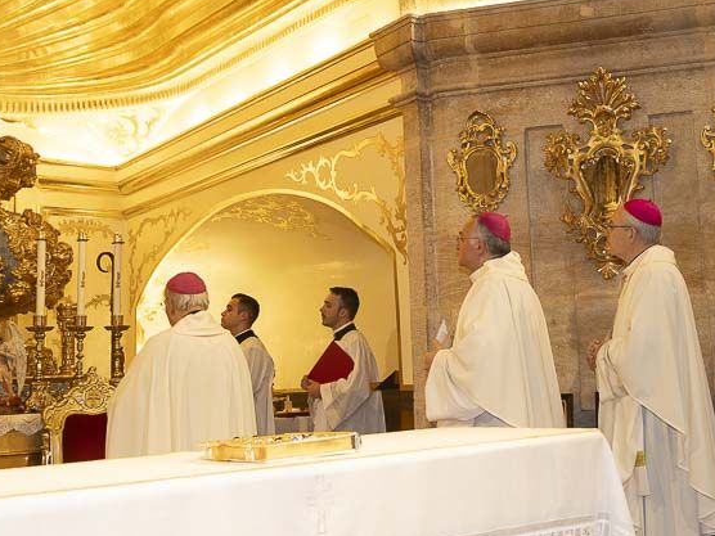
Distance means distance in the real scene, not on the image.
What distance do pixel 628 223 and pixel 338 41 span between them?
4780 millimetres

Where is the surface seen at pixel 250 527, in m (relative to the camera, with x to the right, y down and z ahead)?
(-0.25, 0.62, 2.84)

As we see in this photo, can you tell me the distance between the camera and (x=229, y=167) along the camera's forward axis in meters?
10.7

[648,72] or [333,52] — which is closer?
[648,72]

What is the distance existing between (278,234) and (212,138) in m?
1.10

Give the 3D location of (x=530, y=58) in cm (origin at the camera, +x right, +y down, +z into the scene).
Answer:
(103, -125, 675)

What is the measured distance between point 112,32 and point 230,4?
6.08 feet

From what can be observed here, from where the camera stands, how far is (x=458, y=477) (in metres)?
3.22

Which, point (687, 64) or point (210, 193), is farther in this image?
point (210, 193)

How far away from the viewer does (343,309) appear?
7976mm

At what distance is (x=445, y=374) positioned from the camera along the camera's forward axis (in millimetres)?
4904

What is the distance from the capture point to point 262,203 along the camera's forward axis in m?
10.6

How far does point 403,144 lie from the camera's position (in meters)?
8.06

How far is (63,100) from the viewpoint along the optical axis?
12837mm

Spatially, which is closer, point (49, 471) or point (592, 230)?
point (49, 471)

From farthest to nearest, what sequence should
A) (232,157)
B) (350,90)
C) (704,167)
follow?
(232,157), (350,90), (704,167)

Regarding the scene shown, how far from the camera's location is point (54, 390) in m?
7.41

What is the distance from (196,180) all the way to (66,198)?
1.96 m

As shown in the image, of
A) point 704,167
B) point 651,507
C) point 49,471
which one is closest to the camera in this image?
point 49,471

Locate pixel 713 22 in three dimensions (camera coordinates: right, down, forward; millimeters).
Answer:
(1969, -1364, 6191)

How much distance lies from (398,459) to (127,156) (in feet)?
34.0

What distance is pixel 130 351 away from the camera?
12.5 metres

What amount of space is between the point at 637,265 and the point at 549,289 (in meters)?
1.54
